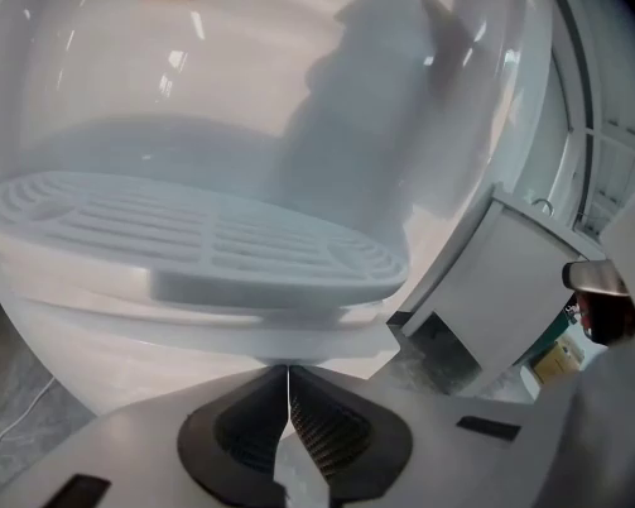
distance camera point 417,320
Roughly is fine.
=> Approximately 88 centimetres
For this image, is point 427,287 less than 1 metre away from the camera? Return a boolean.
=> True
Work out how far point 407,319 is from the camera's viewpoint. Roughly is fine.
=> Approximately 92 centimetres
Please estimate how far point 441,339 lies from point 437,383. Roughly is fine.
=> Approximately 40 centimetres
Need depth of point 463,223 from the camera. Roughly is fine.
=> Approximately 69 centimetres
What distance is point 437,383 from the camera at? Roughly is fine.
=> Approximately 68 centimetres
